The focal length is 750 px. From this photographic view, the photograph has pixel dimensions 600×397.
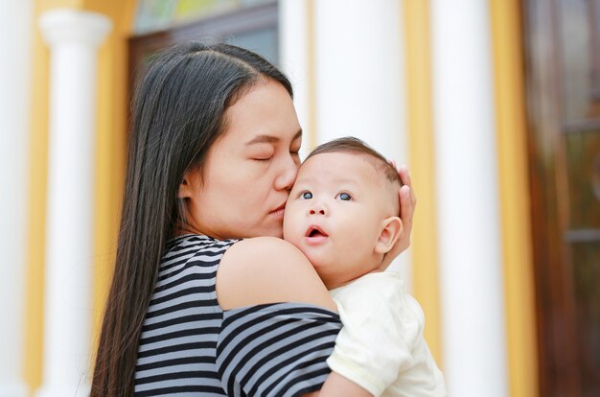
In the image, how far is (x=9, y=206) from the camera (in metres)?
4.61

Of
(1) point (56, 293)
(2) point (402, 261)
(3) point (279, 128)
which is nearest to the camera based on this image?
(3) point (279, 128)

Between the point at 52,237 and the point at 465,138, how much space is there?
2.55 m

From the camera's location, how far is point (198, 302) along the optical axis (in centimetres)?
109

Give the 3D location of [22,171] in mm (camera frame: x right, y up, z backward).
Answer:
(-1733, 171, -4672)

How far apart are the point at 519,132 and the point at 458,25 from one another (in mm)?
551

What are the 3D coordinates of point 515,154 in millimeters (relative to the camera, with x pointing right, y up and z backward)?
(933, 189, -3242)

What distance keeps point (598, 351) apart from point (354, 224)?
7.53 feet

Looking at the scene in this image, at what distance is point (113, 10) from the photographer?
4676 mm

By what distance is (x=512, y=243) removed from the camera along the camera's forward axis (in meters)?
3.19

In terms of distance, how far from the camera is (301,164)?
1345 millimetres

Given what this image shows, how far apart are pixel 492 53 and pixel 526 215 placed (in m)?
0.71

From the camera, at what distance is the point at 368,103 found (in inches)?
121

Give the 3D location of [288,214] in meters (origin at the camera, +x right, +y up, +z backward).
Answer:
(-0.02, -0.03, -1.26)

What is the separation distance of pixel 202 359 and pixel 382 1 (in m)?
2.40

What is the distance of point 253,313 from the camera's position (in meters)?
1.05

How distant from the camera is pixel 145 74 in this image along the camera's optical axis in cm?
137

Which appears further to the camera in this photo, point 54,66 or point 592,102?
point 54,66

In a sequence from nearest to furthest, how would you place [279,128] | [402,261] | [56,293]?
[279,128] → [402,261] → [56,293]

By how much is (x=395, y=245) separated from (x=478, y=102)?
185 cm

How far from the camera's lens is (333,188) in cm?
126

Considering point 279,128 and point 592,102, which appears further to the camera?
point 592,102
